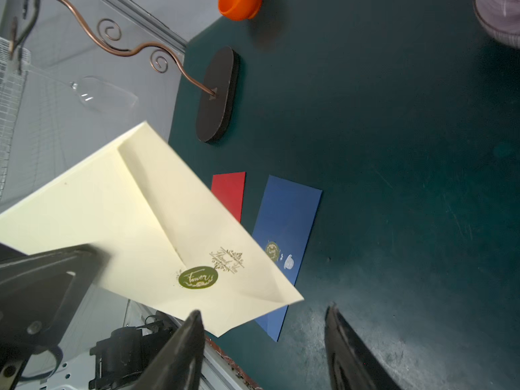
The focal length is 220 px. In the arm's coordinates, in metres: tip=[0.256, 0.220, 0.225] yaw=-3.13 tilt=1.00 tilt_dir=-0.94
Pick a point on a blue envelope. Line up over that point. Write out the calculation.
Blue envelope: pixel (290, 199)
Where the gripper would land: (391, 291)
Offset right in the image: about -0.125 m
Offset up in the image: about 0.120 m
Image right, in the arm's axes = (cos(yaw), sin(yaw)) = (cos(-3.13), sin(-3.13)) = (-1.000, -0.012)
Image up, in the arm's axes = (-sin(yaw), cos(yaw)) = (0.012, -1.000)
Move = offset right * image right + offset up * image up = -0.125 * (-1.000, -0.012) + 0.120 * (0.012, -1.000) = (0.126, -0.118) m
New position = tip + move = (0.256, 0.220) + (0.126, -0.118) = (0.382, 0.102) m
Distance to move = sqrt(0.126^2 + (-0.118)^2) = 0.173 m
Already lined up (within 0.02 m)? 0.173 >= 0.02, so no
